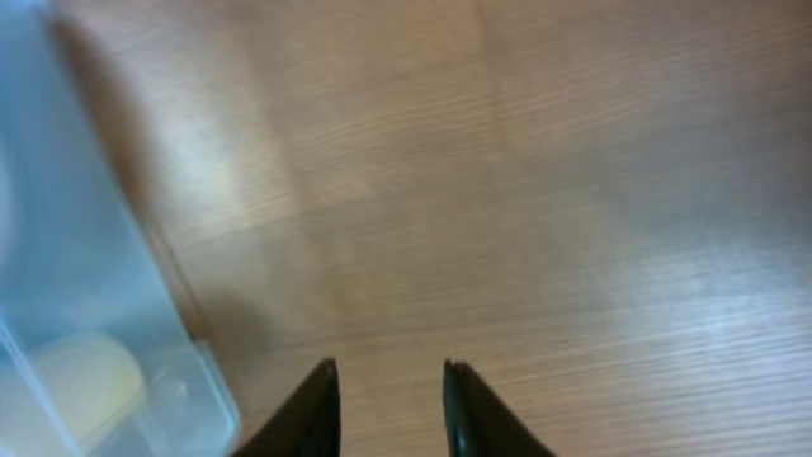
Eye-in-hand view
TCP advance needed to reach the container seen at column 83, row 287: 15 cm
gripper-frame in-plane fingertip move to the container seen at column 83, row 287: Left: 21 cm, then down: 7 cm
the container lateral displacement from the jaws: Left: 21 cm
